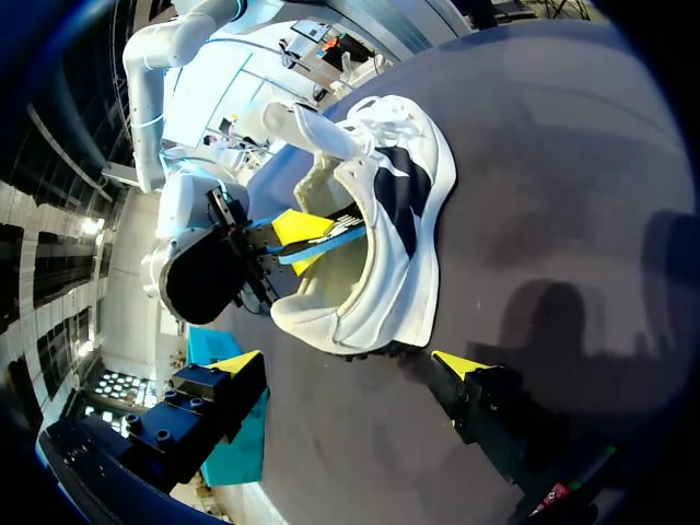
| sensor-to-point at (164, 363) distance | 498 centimeters |
| the point at (411, 335) depth (from camera) | 18 centimeters |
| nearer to lens (the point at (299, 463) / the point at (325, 86)) | the point at (299, 463) |
| measured distance the point at (299, 463) to the point at (411, 335) | 30 centimeters |
